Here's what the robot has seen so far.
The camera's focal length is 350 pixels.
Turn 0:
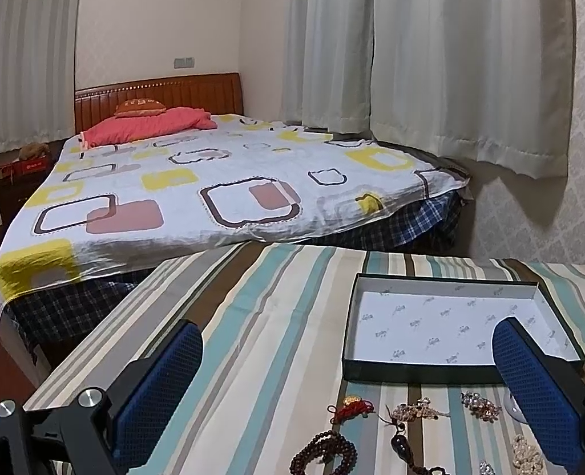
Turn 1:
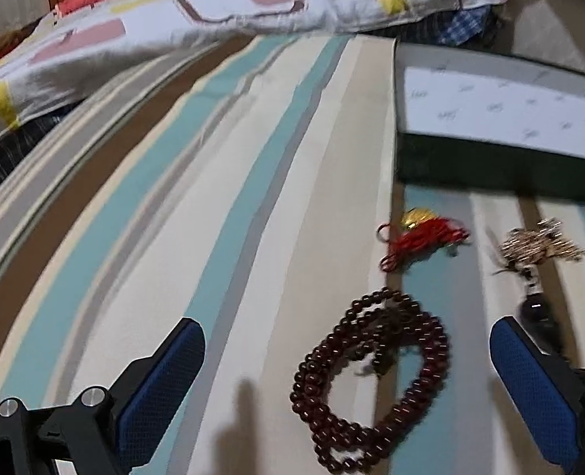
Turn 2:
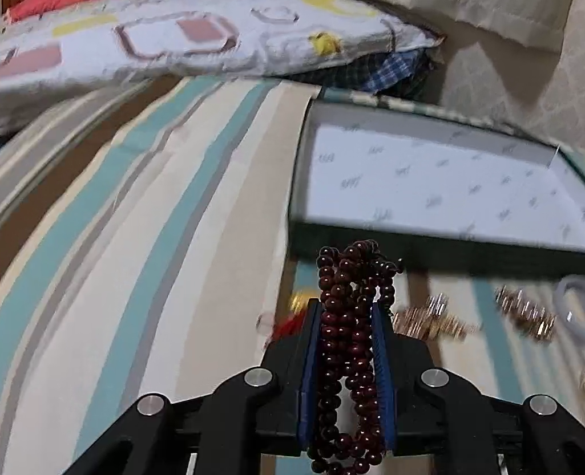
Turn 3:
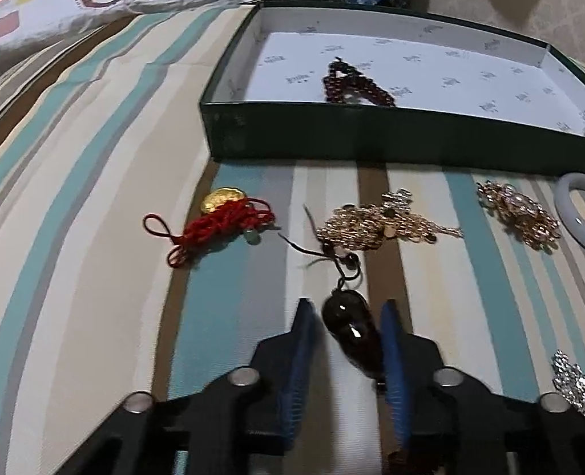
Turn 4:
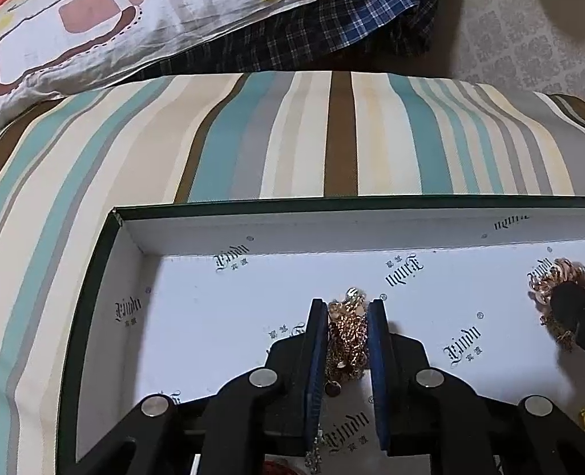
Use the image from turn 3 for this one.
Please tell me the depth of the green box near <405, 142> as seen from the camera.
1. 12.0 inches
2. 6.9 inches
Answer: 2.
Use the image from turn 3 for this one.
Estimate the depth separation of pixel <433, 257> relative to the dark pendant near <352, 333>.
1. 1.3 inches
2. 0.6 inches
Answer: 1.
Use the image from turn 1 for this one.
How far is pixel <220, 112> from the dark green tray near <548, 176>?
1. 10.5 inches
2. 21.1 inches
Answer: 1.
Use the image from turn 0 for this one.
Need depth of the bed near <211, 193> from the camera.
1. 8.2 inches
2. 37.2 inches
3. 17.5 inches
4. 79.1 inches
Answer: 2.
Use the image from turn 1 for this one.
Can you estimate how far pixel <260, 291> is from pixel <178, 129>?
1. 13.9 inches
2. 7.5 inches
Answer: 2.
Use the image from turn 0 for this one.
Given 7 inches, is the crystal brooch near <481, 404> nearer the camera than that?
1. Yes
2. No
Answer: 2.
